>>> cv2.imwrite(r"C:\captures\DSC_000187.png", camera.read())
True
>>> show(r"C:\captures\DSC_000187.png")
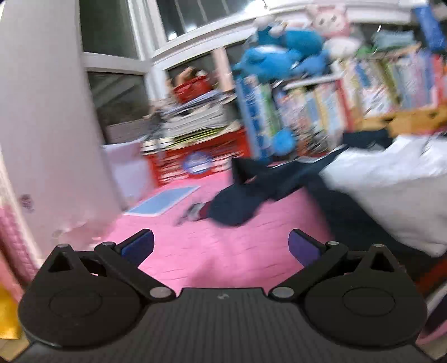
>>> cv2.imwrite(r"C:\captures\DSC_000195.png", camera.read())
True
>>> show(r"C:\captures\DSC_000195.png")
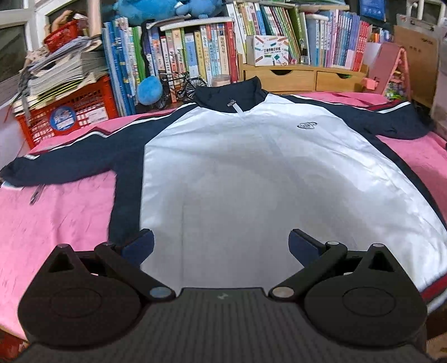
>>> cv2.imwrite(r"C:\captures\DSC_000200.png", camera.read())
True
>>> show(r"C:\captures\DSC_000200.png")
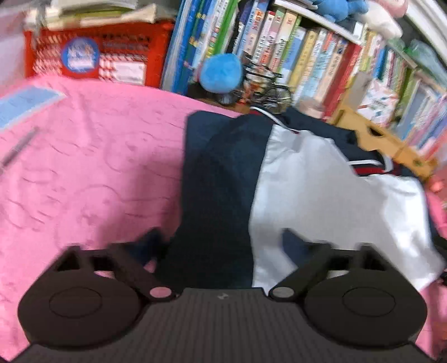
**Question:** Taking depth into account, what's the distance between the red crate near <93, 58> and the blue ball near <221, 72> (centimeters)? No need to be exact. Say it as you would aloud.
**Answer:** Twenty-five centimetres

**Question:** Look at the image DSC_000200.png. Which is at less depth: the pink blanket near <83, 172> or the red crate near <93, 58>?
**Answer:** The pink blanket

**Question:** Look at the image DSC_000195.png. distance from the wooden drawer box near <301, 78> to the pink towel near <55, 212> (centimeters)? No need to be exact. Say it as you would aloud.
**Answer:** Sixty-eight centimetres

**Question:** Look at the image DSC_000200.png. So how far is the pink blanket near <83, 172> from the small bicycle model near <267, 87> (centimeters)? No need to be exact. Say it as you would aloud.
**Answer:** Thirty-five centimetres

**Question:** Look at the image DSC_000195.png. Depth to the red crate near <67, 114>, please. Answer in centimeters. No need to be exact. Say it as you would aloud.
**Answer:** Forty-five centimetres

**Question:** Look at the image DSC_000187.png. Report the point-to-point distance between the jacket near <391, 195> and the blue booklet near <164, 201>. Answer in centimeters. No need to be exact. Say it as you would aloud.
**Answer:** Fifty-two centimetres

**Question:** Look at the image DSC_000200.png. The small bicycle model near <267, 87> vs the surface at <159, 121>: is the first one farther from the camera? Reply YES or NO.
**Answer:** YES

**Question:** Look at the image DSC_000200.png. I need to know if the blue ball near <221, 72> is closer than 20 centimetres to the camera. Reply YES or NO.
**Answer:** NO

